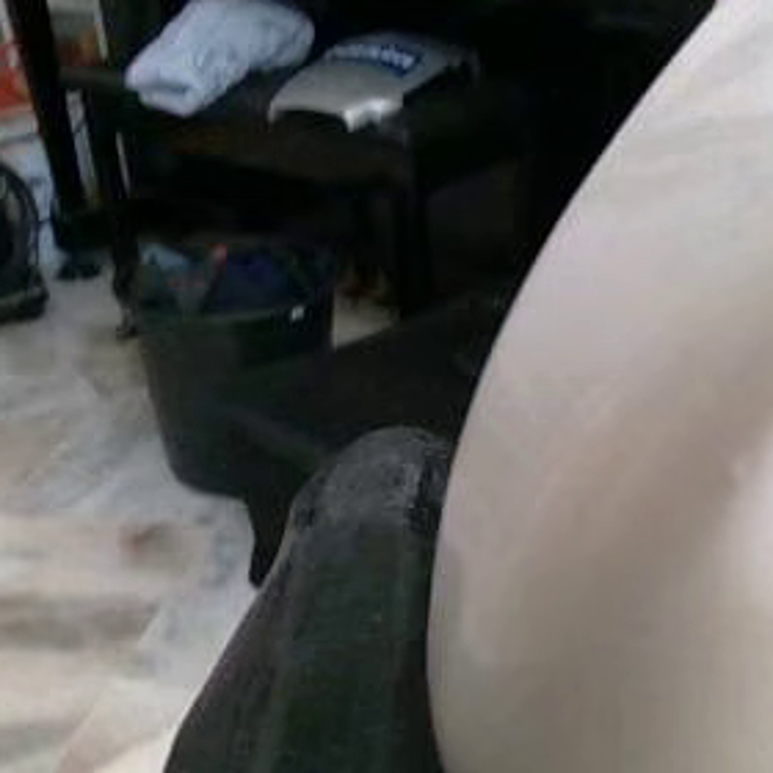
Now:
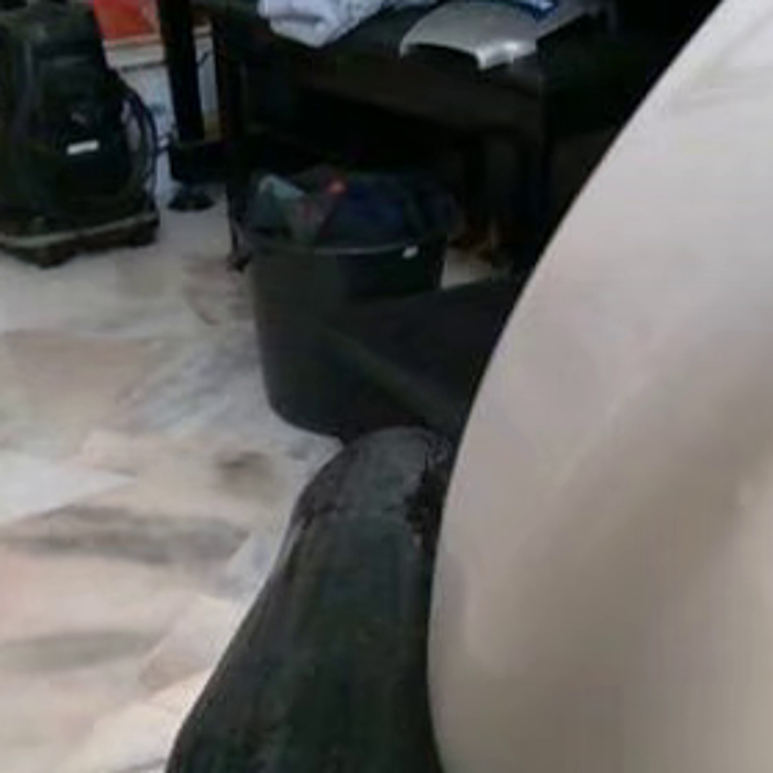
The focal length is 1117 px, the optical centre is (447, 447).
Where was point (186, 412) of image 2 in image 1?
[88, 488]
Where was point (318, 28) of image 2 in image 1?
[187, 98]
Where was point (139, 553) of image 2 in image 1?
[49, 639]
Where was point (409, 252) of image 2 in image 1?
[296, 314]
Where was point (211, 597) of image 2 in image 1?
[124, 679]
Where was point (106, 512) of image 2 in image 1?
[13, 600]
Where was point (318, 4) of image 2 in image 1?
[185, 73]
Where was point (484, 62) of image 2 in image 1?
[351, 122]
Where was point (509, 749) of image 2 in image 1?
on the gripper
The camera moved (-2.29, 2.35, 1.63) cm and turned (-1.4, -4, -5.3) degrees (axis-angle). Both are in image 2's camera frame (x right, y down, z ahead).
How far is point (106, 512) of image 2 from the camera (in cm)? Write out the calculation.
Same point in image 1: (13, 600)
Lens distortion: small
Corrected for the turn = (13, 600) rotated by (1.4, 4, 5.3) degrees = (91, 533)
Shift in y = 533 − 512 = 21 px
Pixels from centre = 533 − 447 = 86 px
Depth = (focal length × move down − pixels from centre × move ahead) ÷ shift = (1117 × 2.35 − 86 × 1.63) ÷ 21 = (2624.95 − 140.18) ÷ 21 = 2484.77 ÷ 21 = 118.3 cm
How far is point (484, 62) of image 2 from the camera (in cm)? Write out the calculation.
Same point in image 1: (351, 122)
Lens distortion: small
Corrected for the turn = (351, 122) rotated by (1.4, 4, 5.3) degrees = (460, 89)
Shift in y = 89 − 62 = 27 px
Pixels from centre = 89 − 447 = -358 px
Depth = (focal length × move down − pixels from centre × move ahead) ÷ shift = (1117 × 2.35 − (-358) × 1.63) ÷ 27 = (2624.95 − (-583.54)) ÷ 27 = 3208.49 ÷ 27 = 118.8 cm
